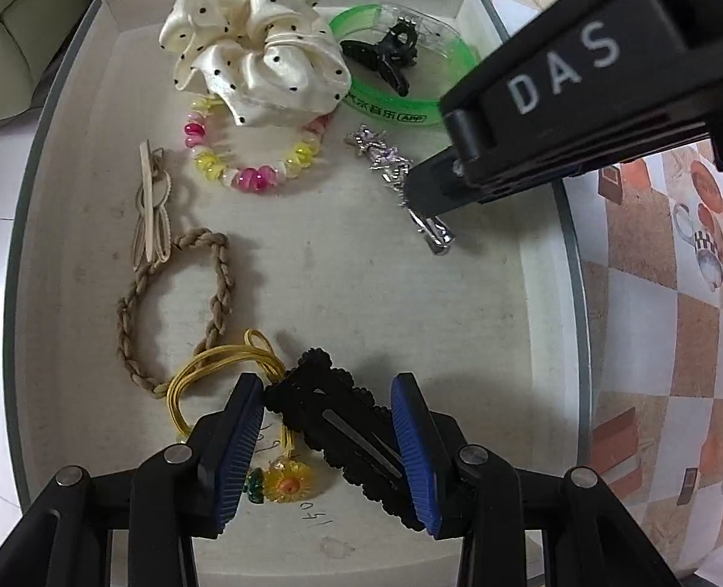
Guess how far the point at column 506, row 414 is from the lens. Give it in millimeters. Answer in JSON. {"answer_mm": 146}
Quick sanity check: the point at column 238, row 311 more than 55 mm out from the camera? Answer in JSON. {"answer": true}
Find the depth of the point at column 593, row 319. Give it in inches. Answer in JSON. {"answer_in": 6}
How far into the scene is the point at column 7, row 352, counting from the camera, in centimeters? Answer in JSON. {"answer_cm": 9}
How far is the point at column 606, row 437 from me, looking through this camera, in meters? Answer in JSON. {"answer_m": 0.16}
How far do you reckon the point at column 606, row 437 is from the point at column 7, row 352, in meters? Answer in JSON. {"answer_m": 0.27}
